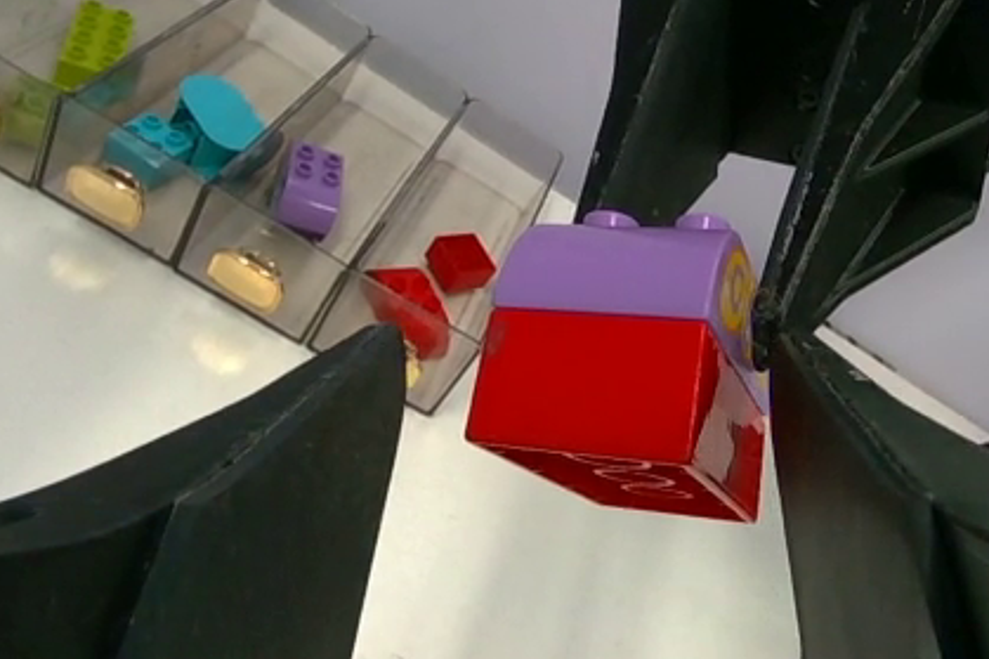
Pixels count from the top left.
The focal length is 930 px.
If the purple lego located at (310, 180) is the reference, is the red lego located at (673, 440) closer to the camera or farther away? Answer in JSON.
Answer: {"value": "closer"}
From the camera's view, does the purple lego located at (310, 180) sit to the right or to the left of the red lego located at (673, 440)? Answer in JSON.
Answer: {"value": "left"}
